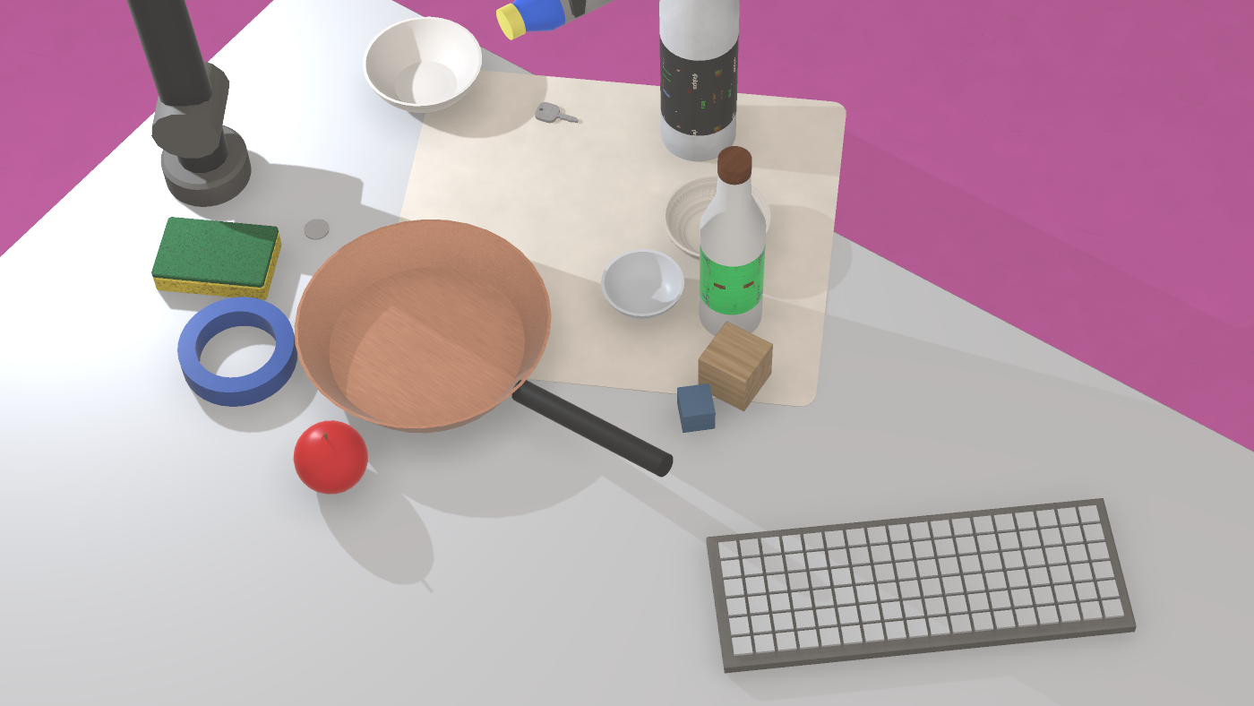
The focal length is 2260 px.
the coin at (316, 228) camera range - 2.23 metres
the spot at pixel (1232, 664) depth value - 1.94 metres
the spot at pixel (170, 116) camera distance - 2.15 metres
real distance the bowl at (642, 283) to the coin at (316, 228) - 0.33 metres
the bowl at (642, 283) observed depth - 2.18 metres
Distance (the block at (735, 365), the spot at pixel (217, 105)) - 0.56 metres
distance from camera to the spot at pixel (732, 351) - 2.08 metres
